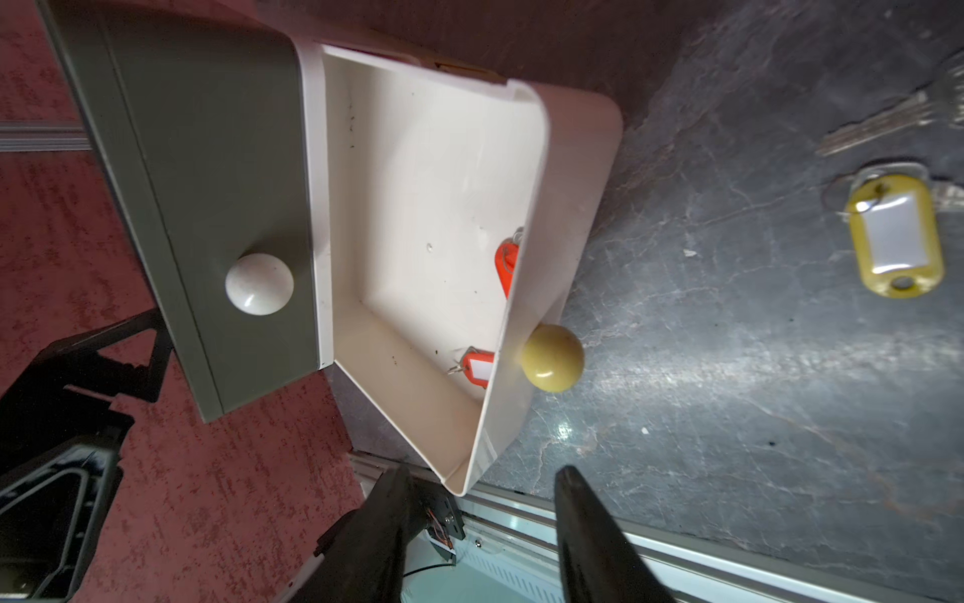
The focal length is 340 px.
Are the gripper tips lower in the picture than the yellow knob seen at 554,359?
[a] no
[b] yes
[b]
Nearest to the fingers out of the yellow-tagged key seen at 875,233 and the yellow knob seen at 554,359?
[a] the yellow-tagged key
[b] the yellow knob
[b]
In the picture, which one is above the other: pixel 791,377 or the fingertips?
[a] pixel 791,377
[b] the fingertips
[a]
